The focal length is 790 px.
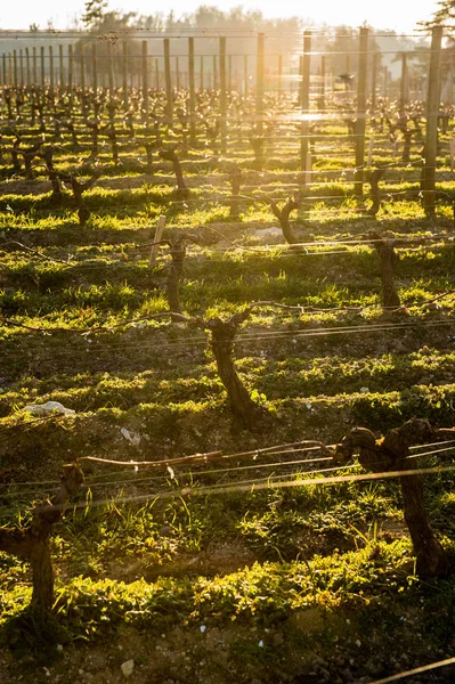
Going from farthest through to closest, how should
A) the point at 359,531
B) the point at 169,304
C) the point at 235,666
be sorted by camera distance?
1. the point at 169,304
2. the point at 359,531
3. the point at 235,666

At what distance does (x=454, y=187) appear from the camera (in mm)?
17953

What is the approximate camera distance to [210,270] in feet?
39.0

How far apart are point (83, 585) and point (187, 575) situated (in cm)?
83

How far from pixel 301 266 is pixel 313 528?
638cm

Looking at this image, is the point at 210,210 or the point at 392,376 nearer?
the point at 392,376

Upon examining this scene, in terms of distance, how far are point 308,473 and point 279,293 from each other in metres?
4.58

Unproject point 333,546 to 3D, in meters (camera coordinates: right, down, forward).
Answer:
(0.81, 1.56, 6.04)

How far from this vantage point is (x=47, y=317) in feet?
33.3

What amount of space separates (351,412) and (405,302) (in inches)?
134

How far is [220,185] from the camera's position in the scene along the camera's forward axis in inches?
724

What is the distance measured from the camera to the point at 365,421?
752 centimetres

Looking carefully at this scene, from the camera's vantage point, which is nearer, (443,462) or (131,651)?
(131,651)

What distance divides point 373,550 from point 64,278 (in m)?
7.19

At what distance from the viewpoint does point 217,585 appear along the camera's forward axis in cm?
527

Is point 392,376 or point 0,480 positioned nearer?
point 0,480

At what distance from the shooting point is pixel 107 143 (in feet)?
89.4

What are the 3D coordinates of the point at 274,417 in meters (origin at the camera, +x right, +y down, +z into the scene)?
(0.44, 0.71, 7.44)

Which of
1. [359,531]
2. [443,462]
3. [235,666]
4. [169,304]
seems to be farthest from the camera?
[169,304]

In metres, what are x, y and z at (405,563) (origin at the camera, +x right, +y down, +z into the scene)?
(1.23, 1.54, 5.49)

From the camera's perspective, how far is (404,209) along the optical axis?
1558 cm

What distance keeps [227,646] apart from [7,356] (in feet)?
16.8

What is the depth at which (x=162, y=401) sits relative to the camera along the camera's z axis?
780 cm
